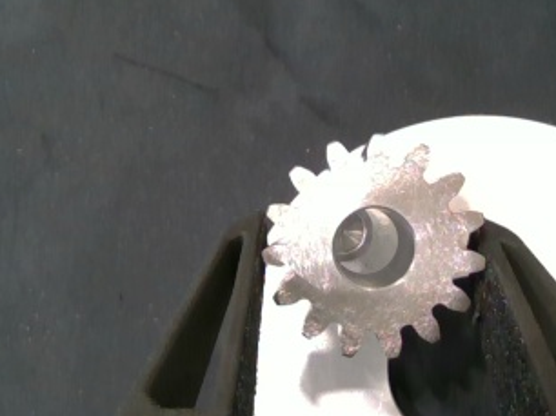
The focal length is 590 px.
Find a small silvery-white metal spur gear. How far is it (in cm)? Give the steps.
Location: (357, 244)
Edges: (268, 248), (476, 253)
Size in pixels = √((476 − 268)² + (253 − 248)²) = 208 px
Physical size ≈ 3.8 cm
Depth = focal length × physical size / size in pixels = 590 × 3.8 / 208 = 10.8 cm
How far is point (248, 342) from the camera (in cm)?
9.0
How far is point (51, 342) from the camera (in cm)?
17.4
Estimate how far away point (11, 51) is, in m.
0.172
